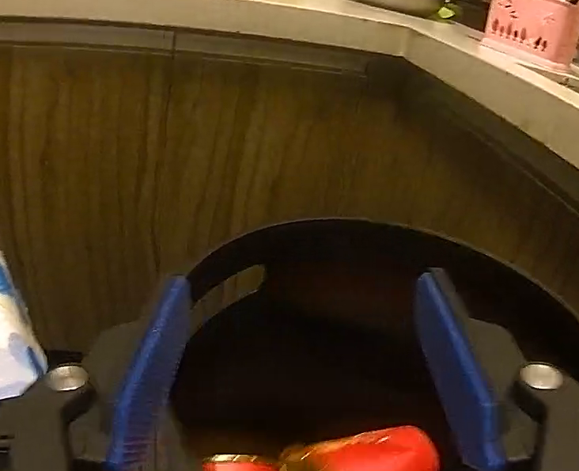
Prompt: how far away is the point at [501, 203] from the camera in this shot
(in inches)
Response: Approximately 20.1 in

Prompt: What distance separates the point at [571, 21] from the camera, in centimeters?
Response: Approximately 59.5 cm

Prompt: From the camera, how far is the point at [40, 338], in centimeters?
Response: Approximately 87.7 cm

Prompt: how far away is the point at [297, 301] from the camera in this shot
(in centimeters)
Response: Approximately 31.5 cm

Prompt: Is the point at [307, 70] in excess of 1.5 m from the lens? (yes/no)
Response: No

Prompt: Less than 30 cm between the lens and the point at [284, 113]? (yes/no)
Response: No

